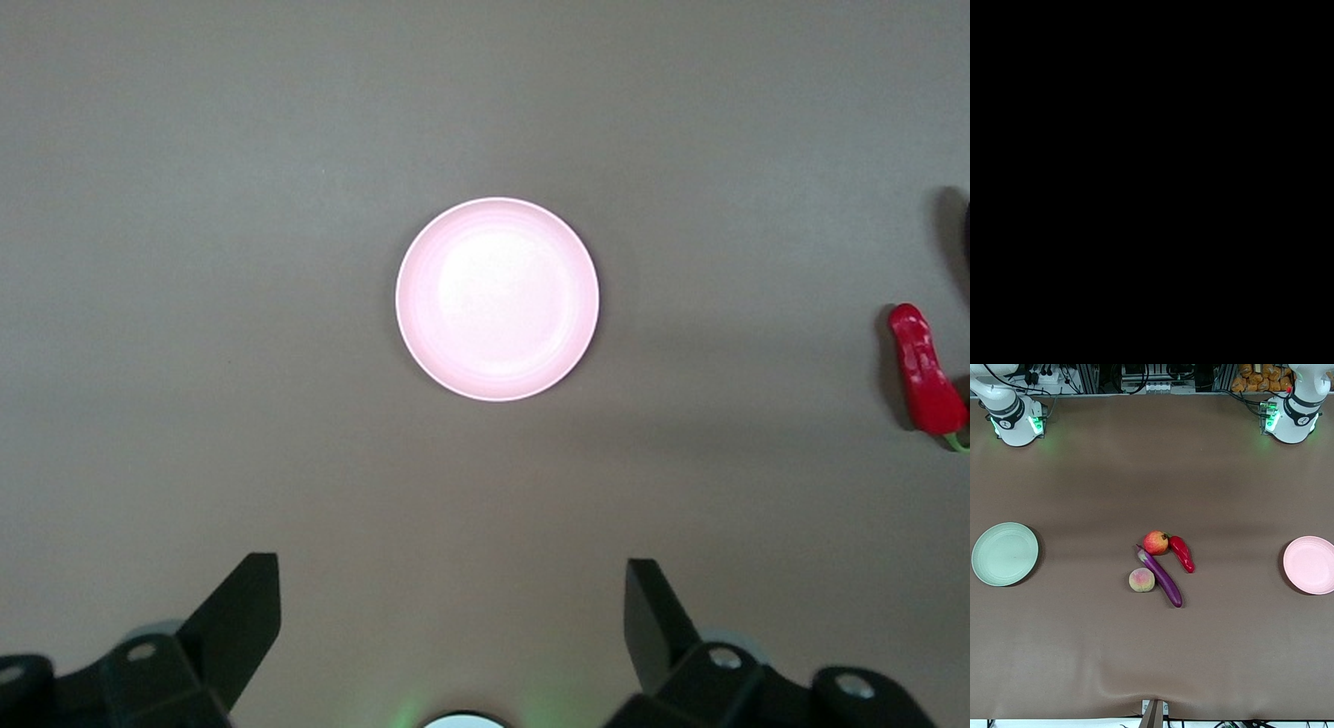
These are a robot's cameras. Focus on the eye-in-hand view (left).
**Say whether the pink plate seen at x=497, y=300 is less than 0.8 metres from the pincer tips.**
yes

